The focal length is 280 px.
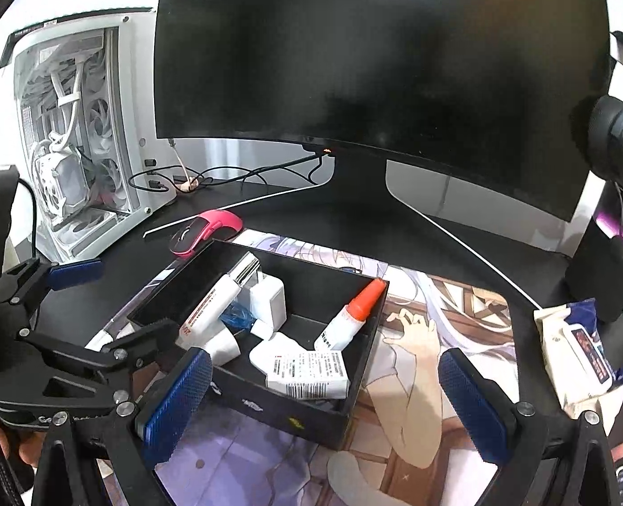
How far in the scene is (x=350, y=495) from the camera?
0.13 m

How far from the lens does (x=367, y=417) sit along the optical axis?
18.4cm

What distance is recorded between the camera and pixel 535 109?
179 millimetres

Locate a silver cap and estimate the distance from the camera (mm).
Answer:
(244,268), 212 mm

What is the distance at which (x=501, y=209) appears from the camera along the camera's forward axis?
0.42m

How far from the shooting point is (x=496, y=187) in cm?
24.4

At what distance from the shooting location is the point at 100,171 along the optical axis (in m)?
0.41

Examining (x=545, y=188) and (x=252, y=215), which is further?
(x=252, y=215)

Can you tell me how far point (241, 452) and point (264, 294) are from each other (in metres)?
0.13

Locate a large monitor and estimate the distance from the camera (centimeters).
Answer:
(380, 61), 22.5 centimeters

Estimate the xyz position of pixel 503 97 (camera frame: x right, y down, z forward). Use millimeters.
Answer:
(186, -160, 191)

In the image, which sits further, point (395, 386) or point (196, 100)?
point (196, 100)

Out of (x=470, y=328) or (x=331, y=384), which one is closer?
(x=331, y=384)

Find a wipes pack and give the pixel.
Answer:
(577,356)

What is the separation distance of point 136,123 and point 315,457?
524mm

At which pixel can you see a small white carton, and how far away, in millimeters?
(308, 372), 177 millimeters

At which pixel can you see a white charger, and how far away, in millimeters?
(270, 302), 223 millimeters

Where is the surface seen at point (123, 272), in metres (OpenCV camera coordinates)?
(-0.272, 0.023, 0.330)

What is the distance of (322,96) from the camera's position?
0.27m

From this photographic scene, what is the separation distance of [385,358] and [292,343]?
8.6 cm

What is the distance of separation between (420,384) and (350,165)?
36.0cm

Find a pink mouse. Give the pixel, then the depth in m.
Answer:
(205, 229), 0.351 m

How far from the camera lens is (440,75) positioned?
0.683ft
